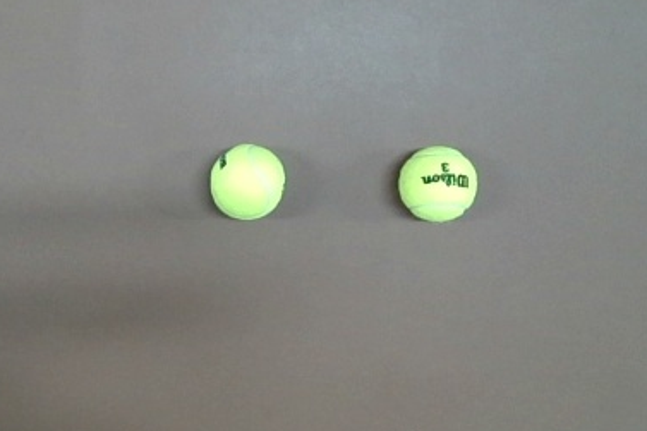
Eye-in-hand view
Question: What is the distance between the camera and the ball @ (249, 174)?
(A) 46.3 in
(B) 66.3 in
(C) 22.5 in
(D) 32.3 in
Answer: (C) 22.5 in

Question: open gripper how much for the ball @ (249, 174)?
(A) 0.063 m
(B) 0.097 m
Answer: (A) 0.063 m

